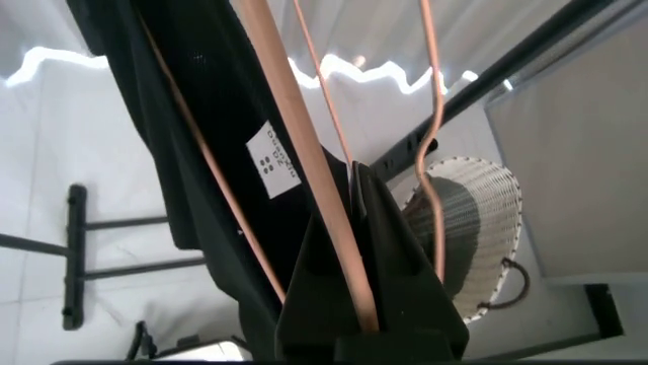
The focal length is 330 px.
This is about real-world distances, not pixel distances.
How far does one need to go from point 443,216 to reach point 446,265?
16.1cm

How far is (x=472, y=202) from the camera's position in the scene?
97.6 centimetres

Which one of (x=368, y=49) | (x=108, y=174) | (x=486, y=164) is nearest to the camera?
(x=486, y=164)

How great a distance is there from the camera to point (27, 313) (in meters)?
0.857

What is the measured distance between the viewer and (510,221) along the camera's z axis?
2.755ft

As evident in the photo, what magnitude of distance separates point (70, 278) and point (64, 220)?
17.4 cm

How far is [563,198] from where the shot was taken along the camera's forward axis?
1212mm

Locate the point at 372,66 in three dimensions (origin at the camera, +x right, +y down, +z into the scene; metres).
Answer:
(0.205, -0.477, 1.346)

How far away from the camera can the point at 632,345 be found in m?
1.185

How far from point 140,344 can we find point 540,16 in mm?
1579

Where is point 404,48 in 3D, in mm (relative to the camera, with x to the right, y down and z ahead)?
(319, -521, 1268)

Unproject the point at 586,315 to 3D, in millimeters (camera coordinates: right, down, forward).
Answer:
(1084, 547, 1323)

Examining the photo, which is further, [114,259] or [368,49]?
[368,49]

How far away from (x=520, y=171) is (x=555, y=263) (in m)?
0.379

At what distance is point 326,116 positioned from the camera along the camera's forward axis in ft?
4.116

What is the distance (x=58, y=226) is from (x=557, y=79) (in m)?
1.743

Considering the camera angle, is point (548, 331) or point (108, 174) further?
point (548, 331)

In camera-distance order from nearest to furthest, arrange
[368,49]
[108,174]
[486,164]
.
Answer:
1. [486,164]
2. [108,174]
3. [368,49]

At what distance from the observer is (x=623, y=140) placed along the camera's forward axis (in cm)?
103.9

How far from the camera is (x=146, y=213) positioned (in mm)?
1005

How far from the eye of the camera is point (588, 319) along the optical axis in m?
1.320

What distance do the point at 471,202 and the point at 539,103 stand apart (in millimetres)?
626

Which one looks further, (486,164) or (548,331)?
(548,331)
